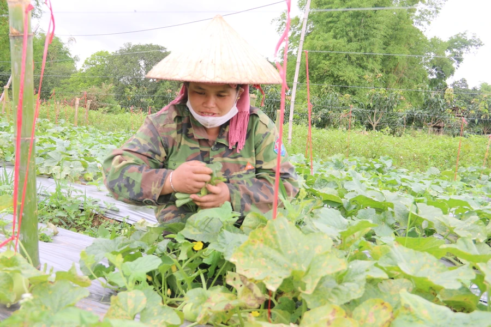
Prompt: What is the true 3D distance from the white face mask at (213, 119) to the spot at (257, 221)?
[a] 0.23 m [b] 0.48 m [c] 0.16 m [d] 0.33 m
Response: b

Prompt: is the woman more distant from the lens than the green vegetable in hand at (204, 189)
[a] Yes [b] No
Response: a

Prompt: Is the spot at (168, 136) or is the conical straw hat the farther one from the camera?
[a] the spot at (168, 136) [b] the conical straw hat
Response: a

Prompt: Is the white face mask in excess of 4 m from the lens?
[a] Yes [b] No
Response: b

